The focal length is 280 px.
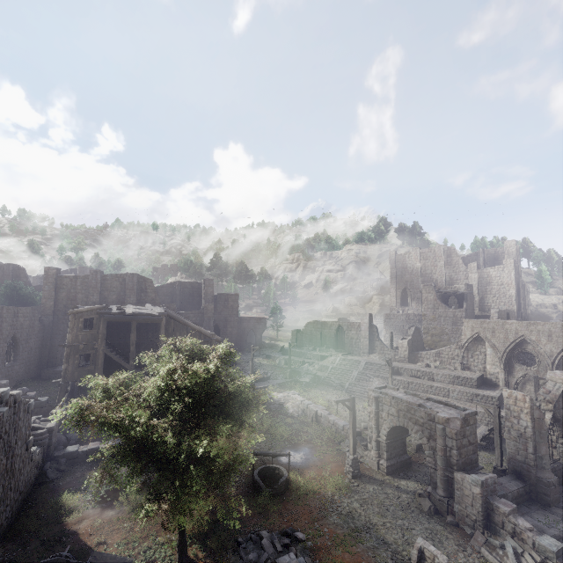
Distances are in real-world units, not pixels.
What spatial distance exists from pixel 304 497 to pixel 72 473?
534 inches

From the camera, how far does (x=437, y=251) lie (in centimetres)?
5359

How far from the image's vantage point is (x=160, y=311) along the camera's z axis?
25125mm

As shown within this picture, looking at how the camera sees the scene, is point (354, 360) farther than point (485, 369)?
Yes

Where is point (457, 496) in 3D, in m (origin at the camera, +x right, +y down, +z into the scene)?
(8.80, 10.73, 14.05)

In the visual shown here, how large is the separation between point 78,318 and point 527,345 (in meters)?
41.5

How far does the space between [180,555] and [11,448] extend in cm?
831

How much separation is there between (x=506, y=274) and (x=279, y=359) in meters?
39.4

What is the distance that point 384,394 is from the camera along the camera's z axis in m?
18.9

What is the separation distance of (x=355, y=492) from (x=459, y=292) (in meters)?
36.6

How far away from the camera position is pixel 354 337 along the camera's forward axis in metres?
42.8

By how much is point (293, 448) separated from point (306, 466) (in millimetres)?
2321

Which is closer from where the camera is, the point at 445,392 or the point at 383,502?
the point at 383,502

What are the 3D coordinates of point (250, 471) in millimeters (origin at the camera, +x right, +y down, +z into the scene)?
(-1934, 11743, 17438)

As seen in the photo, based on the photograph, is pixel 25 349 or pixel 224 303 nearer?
pixel 25 349

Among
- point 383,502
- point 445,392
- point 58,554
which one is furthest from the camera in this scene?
point 445,392

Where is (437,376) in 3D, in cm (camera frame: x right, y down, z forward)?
(1729, 1047, 3117)

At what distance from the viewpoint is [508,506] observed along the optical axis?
501 inches

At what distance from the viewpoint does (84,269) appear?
58.1 metres

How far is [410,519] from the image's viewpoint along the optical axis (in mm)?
14211

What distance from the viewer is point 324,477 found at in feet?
54.6

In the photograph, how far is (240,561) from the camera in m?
11.1

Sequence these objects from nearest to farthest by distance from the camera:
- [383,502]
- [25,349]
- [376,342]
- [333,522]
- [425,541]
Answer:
[425,541] → [333,522] → [383,502] → [25,349] → [376,342]
